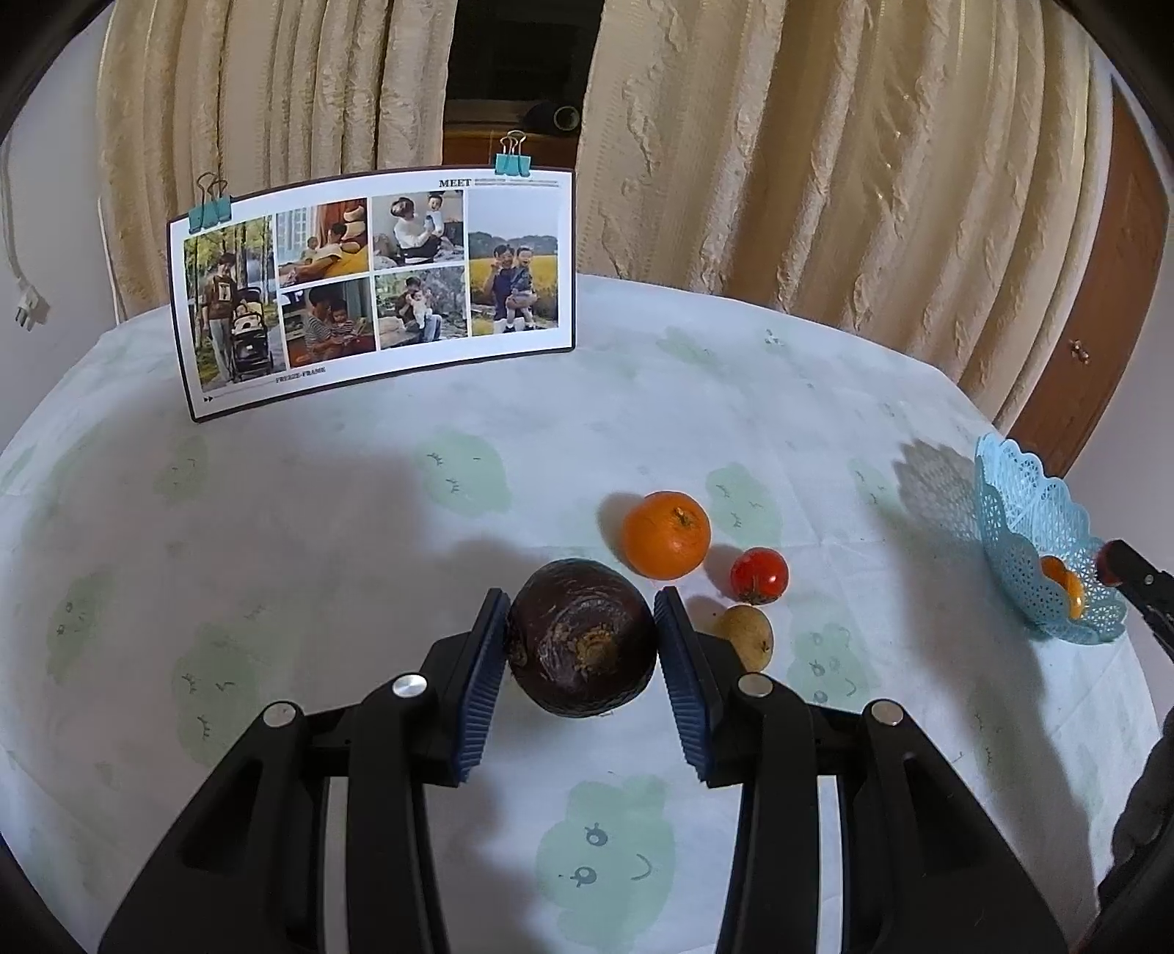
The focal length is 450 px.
In this photo, the way the small red tomato at 760,574 must go, left or right, to reach the dark brown fruit at 580,630 is left.
Pushing the small red tomato at 760,574 to the dark brown fruit at 580,630 moves it, in depth from the camera, closer
